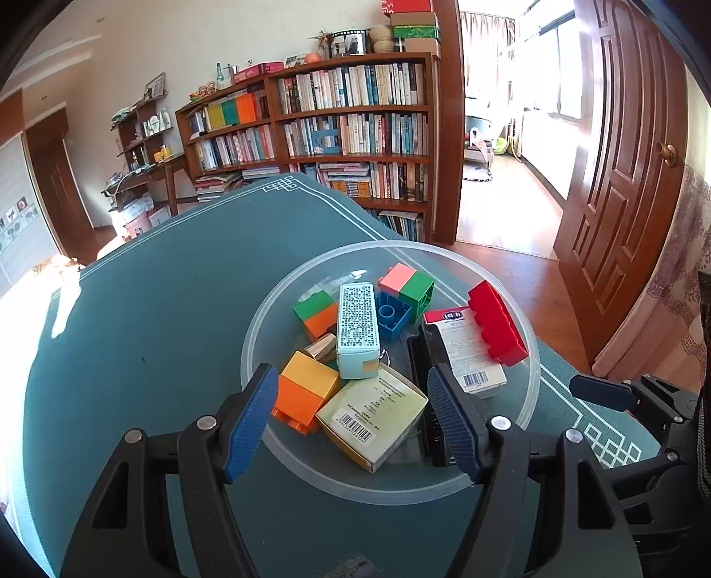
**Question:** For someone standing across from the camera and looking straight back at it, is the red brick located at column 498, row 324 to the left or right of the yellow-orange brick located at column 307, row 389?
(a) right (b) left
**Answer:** b

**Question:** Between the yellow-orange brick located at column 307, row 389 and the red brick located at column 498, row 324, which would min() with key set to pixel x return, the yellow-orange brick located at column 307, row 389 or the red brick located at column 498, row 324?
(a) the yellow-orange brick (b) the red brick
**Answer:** a

